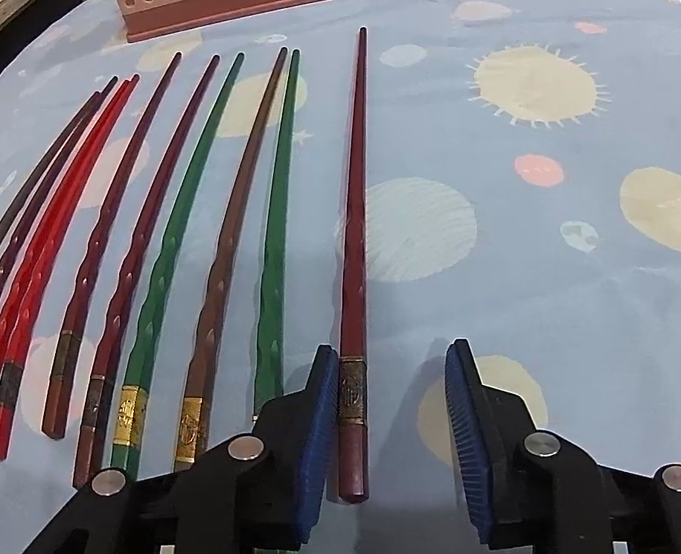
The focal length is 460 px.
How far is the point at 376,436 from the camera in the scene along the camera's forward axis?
120 mm

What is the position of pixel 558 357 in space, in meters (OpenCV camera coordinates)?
(0.062, 0.024, 0.121)

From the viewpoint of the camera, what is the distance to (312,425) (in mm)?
89

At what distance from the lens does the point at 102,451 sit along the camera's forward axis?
0.129 m

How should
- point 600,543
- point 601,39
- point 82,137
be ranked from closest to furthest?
point 600,543, point 601,39, point 82,137

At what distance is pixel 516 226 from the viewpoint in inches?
5.89

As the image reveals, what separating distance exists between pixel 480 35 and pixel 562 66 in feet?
0.173

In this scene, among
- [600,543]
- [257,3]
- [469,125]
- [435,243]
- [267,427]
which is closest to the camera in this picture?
[600,543]

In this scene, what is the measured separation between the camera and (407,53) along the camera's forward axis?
0.224 metres

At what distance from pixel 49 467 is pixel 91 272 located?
0.259 ft

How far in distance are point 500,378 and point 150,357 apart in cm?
11.0

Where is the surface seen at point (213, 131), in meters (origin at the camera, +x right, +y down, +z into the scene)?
(-0.062, -0.069, 0.209)

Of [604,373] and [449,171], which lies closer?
[604,373]

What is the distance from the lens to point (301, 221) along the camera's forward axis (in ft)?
0.550

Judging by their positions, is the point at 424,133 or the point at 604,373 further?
the point at 424,133

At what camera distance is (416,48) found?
225 millimetres

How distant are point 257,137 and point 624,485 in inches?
7.37

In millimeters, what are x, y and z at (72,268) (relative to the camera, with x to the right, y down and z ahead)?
(-118, -2, 177)

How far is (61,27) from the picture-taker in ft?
1.339

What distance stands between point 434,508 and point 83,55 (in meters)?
0.415

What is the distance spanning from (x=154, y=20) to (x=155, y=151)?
0.568ft

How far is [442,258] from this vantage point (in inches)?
5.84

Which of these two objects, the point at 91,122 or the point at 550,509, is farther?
the point at 91,122
